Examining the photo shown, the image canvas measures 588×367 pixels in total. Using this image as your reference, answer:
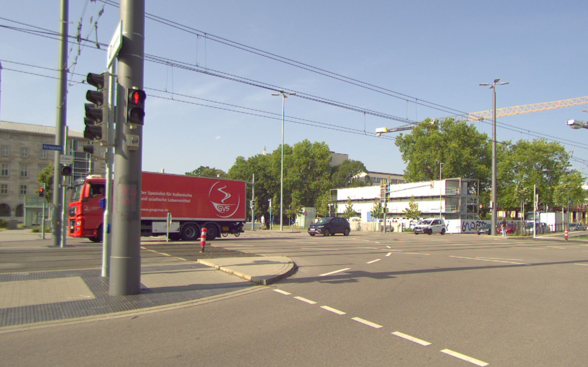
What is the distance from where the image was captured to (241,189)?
25.4 m

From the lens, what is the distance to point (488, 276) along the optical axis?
893cm

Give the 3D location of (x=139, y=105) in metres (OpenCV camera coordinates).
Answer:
(-2.49, -1.20, 6.38)

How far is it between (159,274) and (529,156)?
274 ft

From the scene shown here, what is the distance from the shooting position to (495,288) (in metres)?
7.44

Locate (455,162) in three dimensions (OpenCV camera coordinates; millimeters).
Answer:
(31469, -3933, 77629)

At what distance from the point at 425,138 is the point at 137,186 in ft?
259

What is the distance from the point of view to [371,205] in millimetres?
75305

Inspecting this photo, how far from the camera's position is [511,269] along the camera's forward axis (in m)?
10.0

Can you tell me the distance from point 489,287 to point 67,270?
8508mm

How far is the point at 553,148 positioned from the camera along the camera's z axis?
7882 centimetres

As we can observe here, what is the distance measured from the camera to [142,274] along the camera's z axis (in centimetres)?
793

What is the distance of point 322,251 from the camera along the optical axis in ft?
45.8

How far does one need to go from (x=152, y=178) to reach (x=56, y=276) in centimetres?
1461

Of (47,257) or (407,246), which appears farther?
(407,246)

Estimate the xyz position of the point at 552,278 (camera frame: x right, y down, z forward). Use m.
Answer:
(5.84, 2.08, 8.89)

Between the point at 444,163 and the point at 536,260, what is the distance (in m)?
67.6

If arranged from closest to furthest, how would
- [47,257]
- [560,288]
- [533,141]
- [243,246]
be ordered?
[560,288] < [47,257] < [243,246] < [533,141]

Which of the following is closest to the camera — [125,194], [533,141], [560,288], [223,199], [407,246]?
[125,194]

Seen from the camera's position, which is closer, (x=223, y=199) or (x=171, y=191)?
(x=171, y=191)

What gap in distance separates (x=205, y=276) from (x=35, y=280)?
302 centimetres

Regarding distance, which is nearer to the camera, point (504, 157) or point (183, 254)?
point (183, 254)

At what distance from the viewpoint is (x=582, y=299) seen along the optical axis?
6735 mm
